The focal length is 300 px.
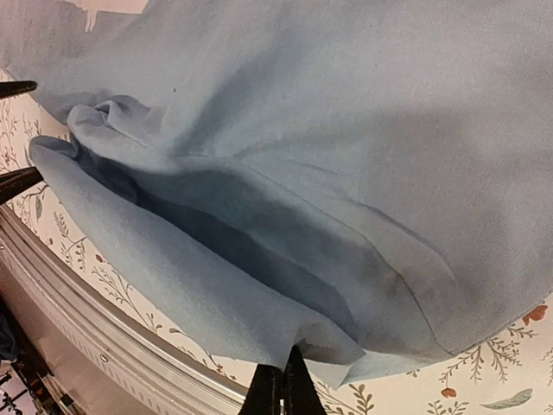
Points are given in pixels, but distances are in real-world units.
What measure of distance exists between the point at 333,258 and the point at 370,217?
0.020 meters

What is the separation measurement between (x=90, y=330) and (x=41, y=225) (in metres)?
0.112

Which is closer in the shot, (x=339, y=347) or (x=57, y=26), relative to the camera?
(x=339, y=347)

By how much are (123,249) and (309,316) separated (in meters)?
0.068

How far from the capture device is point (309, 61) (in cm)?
8.9

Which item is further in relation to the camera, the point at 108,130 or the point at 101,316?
the point at 101,316

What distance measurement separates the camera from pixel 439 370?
104 mm

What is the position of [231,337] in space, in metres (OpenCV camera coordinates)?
(-0.014, 0.040, 0.083)

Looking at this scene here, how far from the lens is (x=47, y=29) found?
140mm

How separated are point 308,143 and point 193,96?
0.042 metres

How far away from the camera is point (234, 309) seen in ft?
0.285

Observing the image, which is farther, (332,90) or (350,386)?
(350,386)

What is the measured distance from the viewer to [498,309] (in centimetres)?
8.5

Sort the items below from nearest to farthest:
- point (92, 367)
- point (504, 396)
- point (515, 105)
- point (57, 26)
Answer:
point (515, 105), point (504, 396), point (57, 26), point (92, 367)

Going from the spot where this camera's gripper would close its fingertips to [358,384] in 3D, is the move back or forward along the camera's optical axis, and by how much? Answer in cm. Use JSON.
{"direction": "forward", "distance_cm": 2.9}

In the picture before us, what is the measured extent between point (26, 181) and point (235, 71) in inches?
4.53

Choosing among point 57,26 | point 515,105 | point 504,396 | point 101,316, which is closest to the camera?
point 515,105

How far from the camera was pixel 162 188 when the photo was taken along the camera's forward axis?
116 millimetres

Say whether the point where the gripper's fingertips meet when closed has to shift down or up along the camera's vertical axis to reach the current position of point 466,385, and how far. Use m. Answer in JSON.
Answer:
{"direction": "down", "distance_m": 0.031}

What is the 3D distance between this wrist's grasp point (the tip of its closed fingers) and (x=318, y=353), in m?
0.014

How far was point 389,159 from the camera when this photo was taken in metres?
0.088

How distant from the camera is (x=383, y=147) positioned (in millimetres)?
88

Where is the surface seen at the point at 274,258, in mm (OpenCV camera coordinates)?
(-1, 21, 114)

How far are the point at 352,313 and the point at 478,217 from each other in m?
0.058

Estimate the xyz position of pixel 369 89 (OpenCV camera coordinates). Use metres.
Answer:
(0.029, -0.036, 0.084)

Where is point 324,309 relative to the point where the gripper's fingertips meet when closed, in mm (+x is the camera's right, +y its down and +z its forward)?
(16, -13, 14)

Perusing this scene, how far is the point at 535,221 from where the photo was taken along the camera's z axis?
7.3 cm
